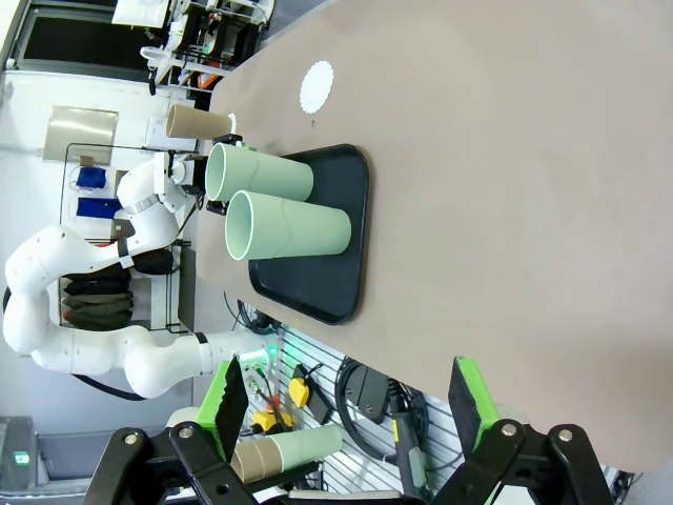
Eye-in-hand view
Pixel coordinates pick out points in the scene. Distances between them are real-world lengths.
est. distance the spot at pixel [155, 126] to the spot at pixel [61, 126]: 110.8 centimetres
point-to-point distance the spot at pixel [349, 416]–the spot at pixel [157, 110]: 419.9 centimetres
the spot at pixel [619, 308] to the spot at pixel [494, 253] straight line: 14.1 centimetres
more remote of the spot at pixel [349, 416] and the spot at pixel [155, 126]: The spot at pixel [155, 126]
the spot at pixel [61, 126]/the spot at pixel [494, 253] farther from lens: The spot at pixel [61, 126]
